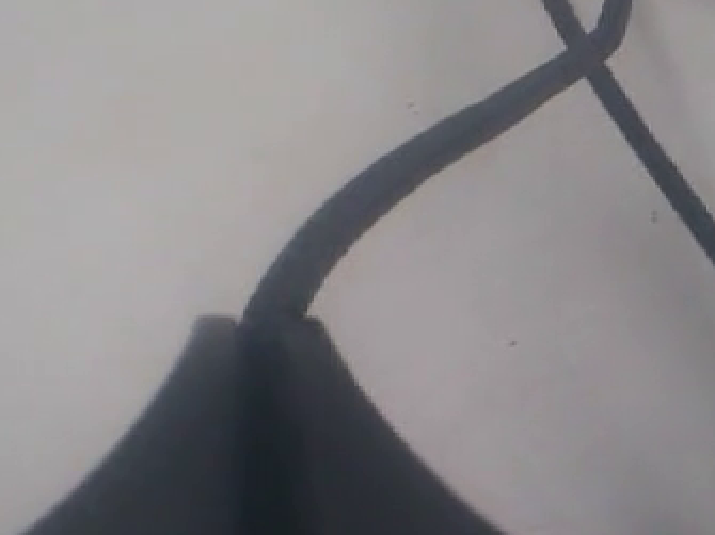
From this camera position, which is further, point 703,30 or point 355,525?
point 703,30

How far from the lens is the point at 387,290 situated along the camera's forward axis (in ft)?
1.001

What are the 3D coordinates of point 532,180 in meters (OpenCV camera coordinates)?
(0.049, -0.025, 0.300)

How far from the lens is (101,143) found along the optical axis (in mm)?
363

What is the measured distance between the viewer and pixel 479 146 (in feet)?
1.015

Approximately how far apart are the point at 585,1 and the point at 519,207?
0.224ft

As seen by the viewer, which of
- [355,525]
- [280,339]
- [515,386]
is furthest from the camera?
[515,386]

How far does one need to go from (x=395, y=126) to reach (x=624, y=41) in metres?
0.071

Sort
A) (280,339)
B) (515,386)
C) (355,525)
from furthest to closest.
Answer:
(515,386) > (280,339) > (355,525)

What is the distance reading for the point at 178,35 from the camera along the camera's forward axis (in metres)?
0.368

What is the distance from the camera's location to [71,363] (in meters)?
0.335

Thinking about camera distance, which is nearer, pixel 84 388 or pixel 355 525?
pixel 355 525

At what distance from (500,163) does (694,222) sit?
54mm

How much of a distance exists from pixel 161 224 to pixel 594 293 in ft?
0.456

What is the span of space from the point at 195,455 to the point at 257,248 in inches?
9.48

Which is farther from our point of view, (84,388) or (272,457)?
(84,388)

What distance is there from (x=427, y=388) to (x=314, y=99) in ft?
0.337

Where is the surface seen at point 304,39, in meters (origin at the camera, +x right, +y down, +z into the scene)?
(-0.018, -0.077, 0.347)

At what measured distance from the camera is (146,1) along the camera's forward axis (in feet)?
1.246

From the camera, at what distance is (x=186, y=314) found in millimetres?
326

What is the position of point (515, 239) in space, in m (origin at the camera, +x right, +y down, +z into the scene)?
(0.043, -0.008, 0.297)

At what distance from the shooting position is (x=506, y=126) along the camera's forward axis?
309 mm

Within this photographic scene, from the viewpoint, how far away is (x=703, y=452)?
26.6cm
